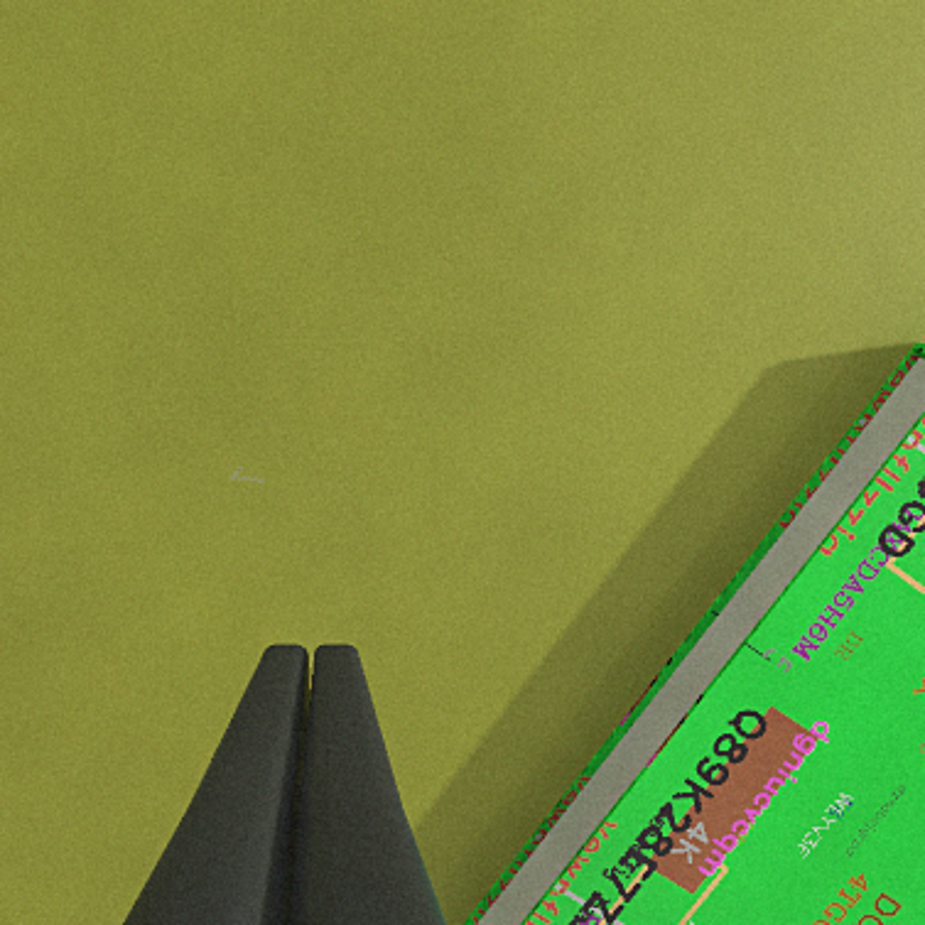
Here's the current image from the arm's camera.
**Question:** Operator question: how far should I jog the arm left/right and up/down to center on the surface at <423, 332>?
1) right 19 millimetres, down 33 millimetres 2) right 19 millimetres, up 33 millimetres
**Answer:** 2

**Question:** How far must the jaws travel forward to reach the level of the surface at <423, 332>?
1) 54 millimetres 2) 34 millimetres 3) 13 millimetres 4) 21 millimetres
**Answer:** 1

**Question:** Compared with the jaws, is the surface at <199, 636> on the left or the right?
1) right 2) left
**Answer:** 2

